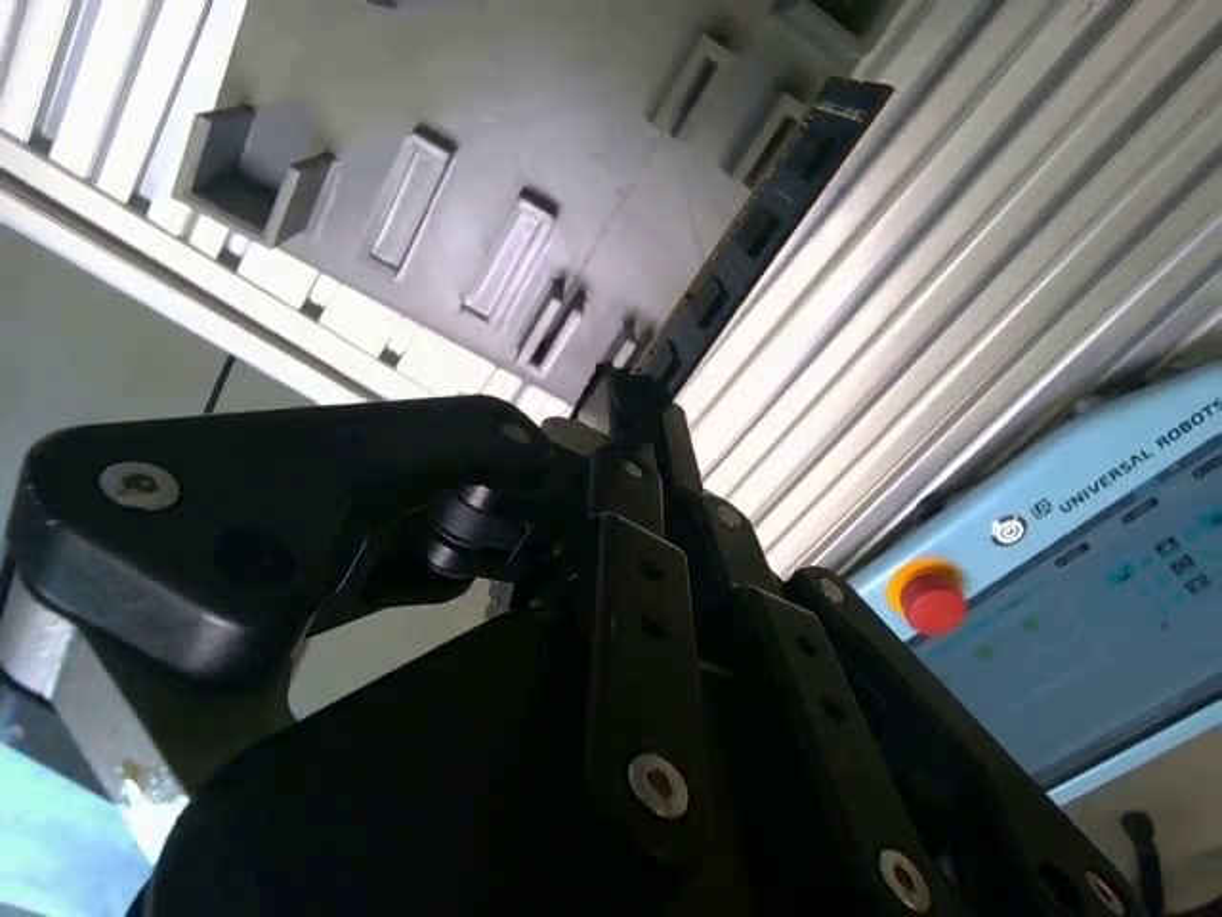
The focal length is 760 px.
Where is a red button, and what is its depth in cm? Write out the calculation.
Position in the image: (930, 600)
Opposite edges: (917, 575), (948, 632)
Size in the image = sqrt((948 - 917)^2 + (632 - 575)^2) = 65 px
True size ≈ 3.1 cm
Depth = focal length * true size / size in the image = 760 * 3.1 / 65 = 36.2 cm
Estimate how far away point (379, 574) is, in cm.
9.9
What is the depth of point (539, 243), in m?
0.312
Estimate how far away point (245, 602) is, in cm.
6.6
